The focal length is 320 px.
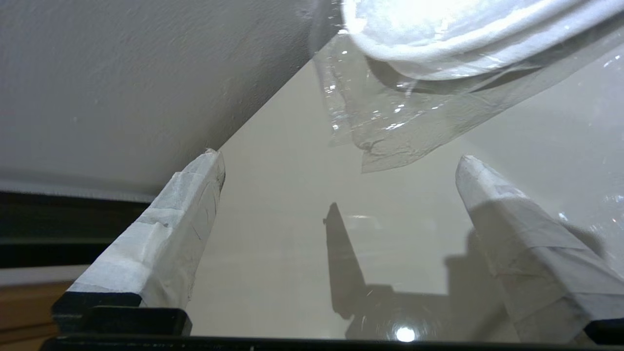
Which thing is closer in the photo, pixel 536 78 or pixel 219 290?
pixel 536 78

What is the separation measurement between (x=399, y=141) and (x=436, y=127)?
0.079 feet

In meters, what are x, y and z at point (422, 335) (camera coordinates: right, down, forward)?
(0.064, 0.090, 0.182)

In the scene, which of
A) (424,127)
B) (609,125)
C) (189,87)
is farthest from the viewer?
(189,87)

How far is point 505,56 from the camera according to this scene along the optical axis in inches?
6.08

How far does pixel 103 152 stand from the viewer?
0.344 meters

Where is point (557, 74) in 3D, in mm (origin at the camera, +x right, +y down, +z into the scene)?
(119, -52, 152)

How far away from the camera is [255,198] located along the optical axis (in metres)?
0.298

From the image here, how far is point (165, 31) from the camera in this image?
240 millimetres

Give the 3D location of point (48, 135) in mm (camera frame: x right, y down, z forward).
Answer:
(-257, -44, 304)

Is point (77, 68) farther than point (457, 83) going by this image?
Yes

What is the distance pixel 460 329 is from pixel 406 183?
0.086 metres

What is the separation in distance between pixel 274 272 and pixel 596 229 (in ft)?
0.701

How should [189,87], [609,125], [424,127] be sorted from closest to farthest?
[609,125] → [424,127] → [189,87]

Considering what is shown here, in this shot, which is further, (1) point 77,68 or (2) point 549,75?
(1) point 77,68

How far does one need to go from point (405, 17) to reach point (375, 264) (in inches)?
5.83

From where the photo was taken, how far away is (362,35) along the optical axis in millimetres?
179

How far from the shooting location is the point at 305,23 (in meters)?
0.262

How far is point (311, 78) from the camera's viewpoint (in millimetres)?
265

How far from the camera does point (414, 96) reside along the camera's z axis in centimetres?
20.0

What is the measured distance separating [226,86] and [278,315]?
213mm

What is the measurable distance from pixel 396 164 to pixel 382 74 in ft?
0.205

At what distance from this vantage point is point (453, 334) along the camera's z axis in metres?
0.171
